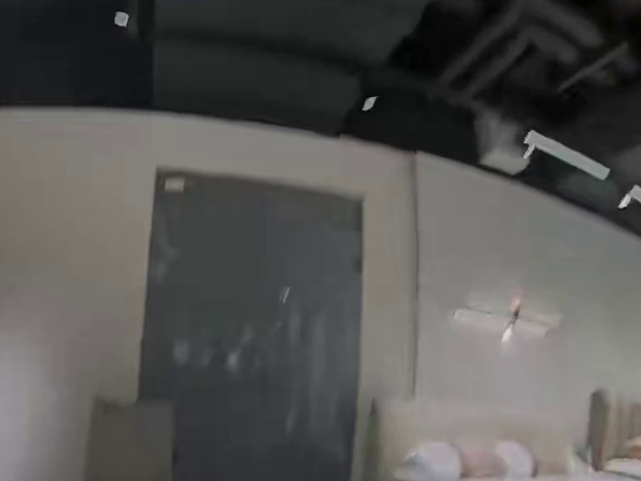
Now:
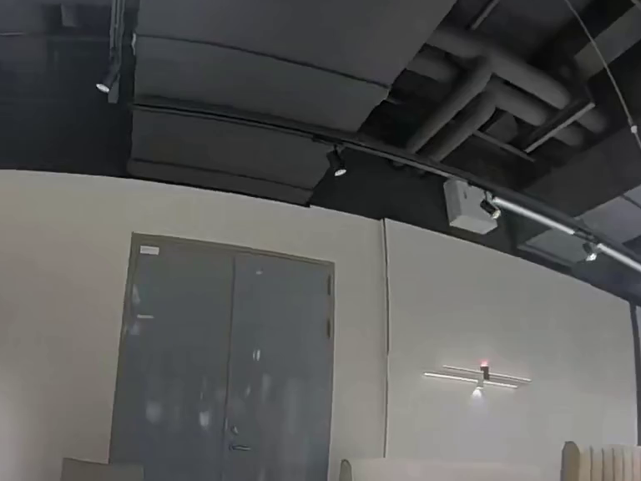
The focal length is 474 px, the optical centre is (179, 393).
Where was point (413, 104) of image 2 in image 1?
[443, 37]
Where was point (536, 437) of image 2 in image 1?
[565, 384]
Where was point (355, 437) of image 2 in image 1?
[384, 378]
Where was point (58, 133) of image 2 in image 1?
[76, 71]
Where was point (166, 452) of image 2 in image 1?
[195, 389]
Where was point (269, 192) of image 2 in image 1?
[295, 126]
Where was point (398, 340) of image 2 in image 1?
[429, 278]
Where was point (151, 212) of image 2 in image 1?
[176, 145]
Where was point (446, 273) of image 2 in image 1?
[477, 211]
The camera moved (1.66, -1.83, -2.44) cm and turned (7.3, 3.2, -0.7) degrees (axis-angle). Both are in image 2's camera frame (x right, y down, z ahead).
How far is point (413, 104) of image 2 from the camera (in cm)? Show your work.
In image 1: (443, 37)
Lens distortion: too large to triangulate
Depth by eye ≈ 300.1 cm
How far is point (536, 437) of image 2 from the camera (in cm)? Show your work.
In image 1: (565, 384)
Lens distortion: too large to triangulate
Depth by eye ≈ 328.5 cm
